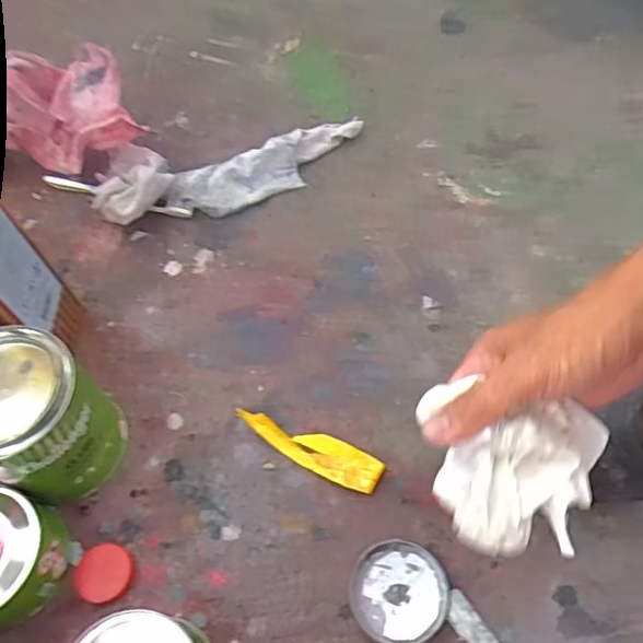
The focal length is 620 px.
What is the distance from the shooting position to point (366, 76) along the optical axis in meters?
0.806

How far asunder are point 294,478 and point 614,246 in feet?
1.317

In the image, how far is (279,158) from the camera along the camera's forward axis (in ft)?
2.378

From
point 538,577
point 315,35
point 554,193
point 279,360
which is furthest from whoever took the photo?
point 315,35

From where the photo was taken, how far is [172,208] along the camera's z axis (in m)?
0.713

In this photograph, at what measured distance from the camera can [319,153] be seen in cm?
75.0

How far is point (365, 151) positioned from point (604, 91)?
0.304 m

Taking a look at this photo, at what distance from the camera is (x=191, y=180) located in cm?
71.5

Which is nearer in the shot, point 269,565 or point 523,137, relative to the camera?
point 269,565

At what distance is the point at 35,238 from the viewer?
0.721 meters

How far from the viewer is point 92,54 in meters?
0.741

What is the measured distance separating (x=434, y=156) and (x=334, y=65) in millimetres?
218

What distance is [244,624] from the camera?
0.497 meters

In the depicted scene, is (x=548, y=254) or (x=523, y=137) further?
(x=523, y=137)

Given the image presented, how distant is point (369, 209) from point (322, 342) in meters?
0.177

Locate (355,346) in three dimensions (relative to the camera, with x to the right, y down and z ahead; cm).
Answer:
(3.4, 2.4, 61.2)

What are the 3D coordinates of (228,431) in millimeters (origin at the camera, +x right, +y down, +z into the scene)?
(-88, 103, 583)

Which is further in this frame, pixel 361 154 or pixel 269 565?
pixel 361 154

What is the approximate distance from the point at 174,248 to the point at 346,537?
1.205 ft

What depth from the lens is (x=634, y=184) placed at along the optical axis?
0.682 metres

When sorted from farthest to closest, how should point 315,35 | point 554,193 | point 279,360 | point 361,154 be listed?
point 315,35
point 361,154
point 554,193
point 279,360

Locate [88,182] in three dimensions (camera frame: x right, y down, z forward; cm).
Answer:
(-28.2, -16.8, 74.8)

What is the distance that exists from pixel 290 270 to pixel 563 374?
1.232ft
